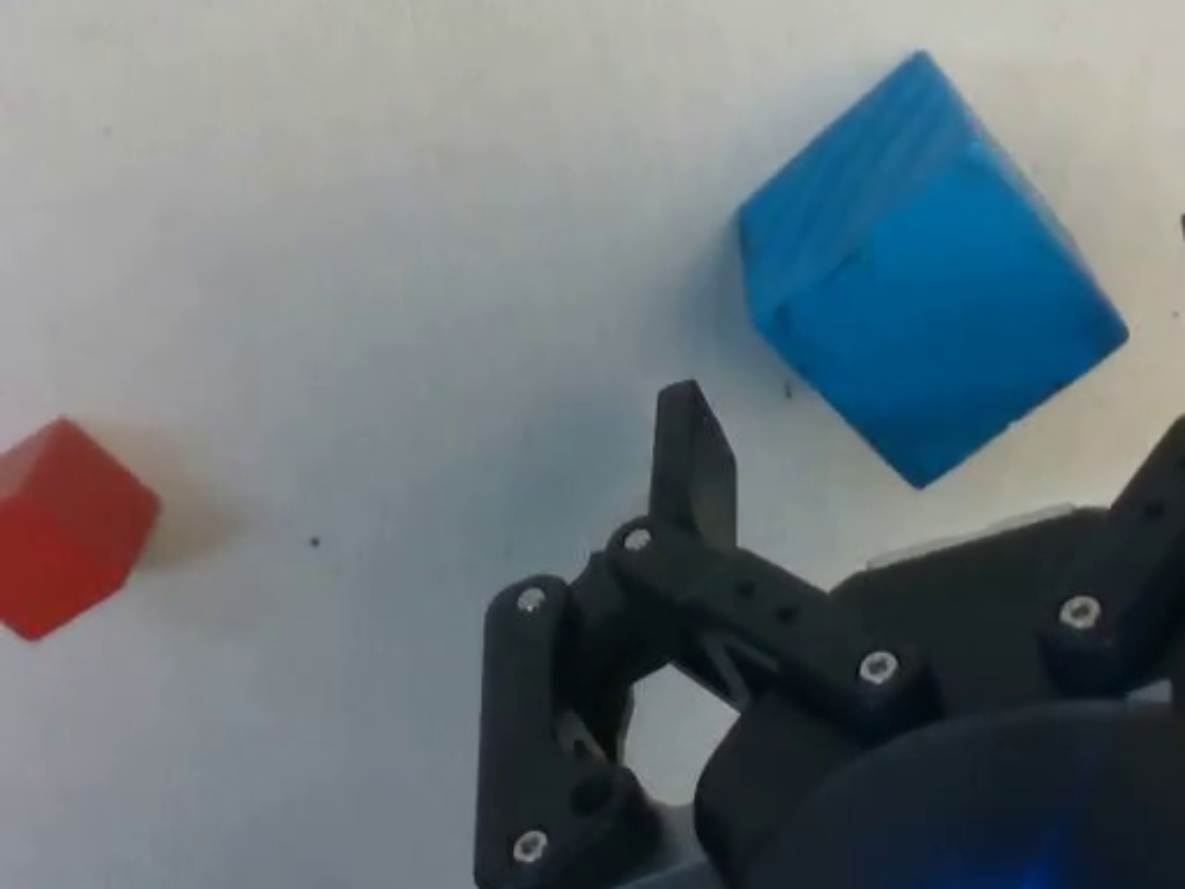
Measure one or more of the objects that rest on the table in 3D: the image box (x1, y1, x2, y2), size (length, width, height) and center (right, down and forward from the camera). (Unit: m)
1. blue cube: [738, 53, 1127, 486]; [0.049, 0.046, 0.065]; [0.060, -0.036, 0.255] m

